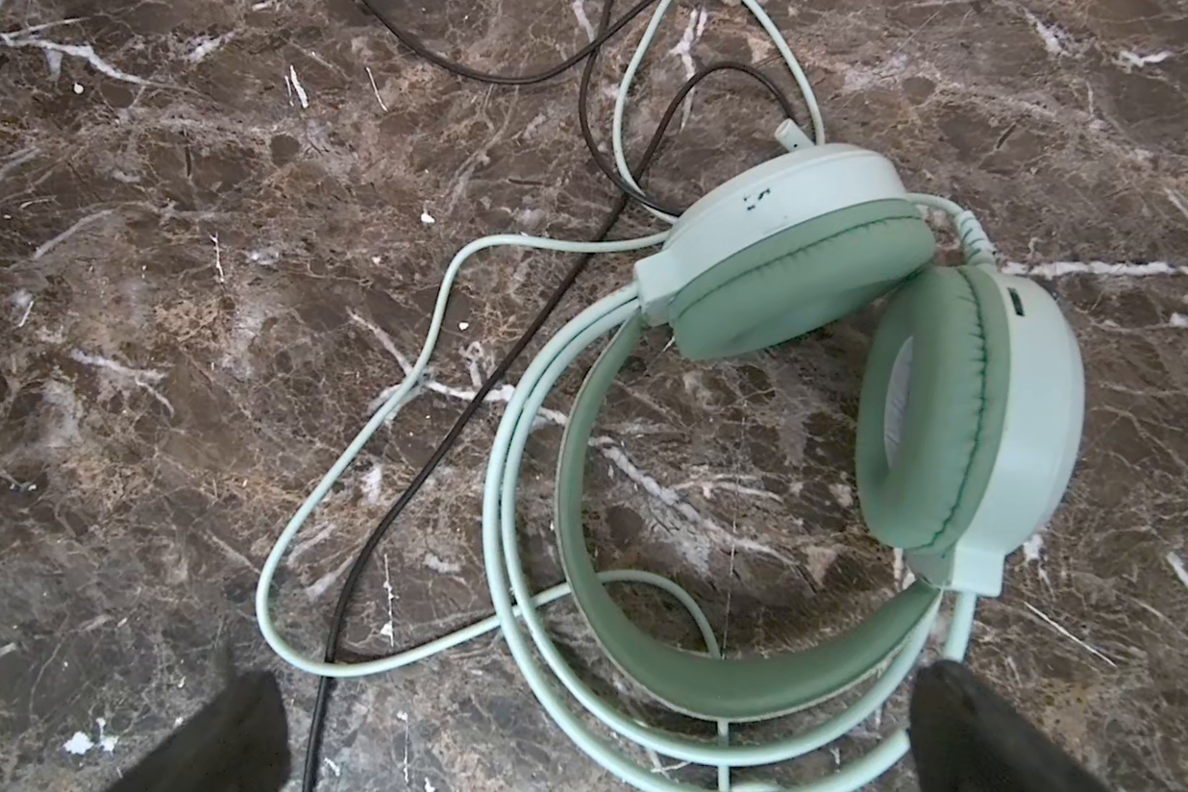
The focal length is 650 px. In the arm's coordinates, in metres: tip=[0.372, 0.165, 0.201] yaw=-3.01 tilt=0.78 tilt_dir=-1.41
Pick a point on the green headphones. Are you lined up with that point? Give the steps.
Green headphones: at (805, 238)
Where the gripper would land if lowered vertically: (609, 614)
Error right in the picture ≈ 0.066 m
Error up in the picture ≈ 0.110 m
Picture right, in the arm's axes = (cos(yaw), sin(yaw)) = (cos(-3.01), sin(-3.01)) = (-0.991, -0.131)
Picture up, in the arm's axes = (-sin(yaw), cos(yaw)) = (0.131, -0.991)
Move = error right × picture right + error up × picture up = 0.066 × (-0.991, -0.131) + 0.110 × (0.131, -0.991) = (-0.051, -0.118) m
New position = tip + move = (0.372, 0.165) + (-0.051, -0.118) = (0.321, 0.047) m
Length of the move = √((-0.051)² + (-0.118)²) = 0.129 m
Lined up (within 0.02 m)? 0.129 ≥ 0.02, so no
